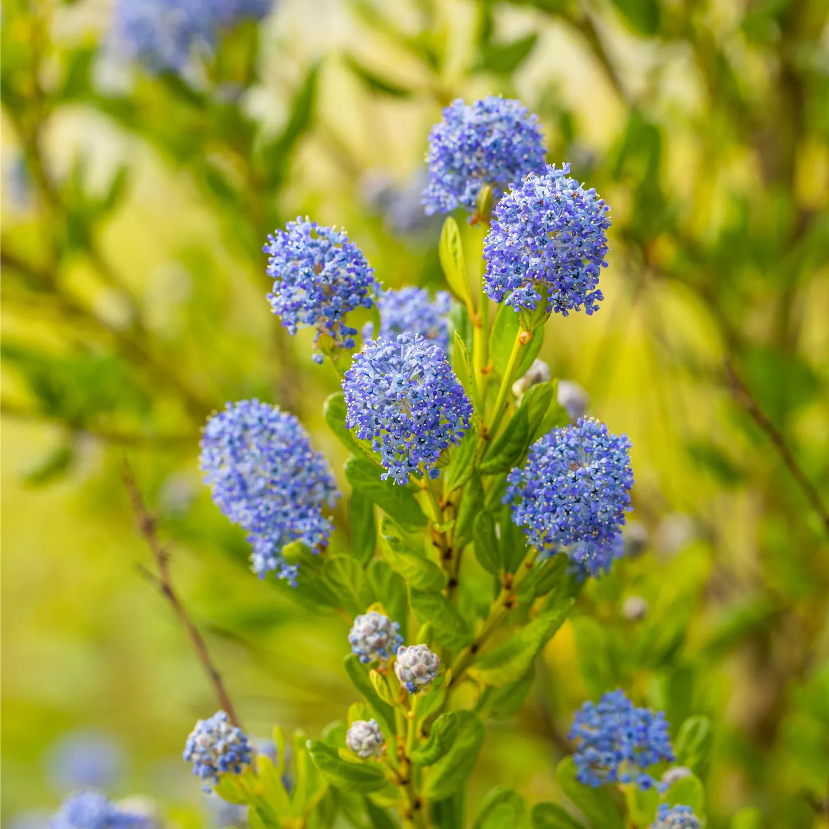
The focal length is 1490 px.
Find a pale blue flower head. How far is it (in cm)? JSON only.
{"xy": [480, 152], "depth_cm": 31.1}
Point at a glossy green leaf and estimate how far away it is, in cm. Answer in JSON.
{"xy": [456, 759], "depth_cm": 29.7}
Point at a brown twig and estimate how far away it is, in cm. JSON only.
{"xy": [171, 592], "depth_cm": 31.8}
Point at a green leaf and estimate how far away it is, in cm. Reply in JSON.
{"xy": [520, 648], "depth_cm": 29.8}
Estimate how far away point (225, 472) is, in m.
0.307
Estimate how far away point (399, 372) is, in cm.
27.7
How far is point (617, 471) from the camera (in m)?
0.286
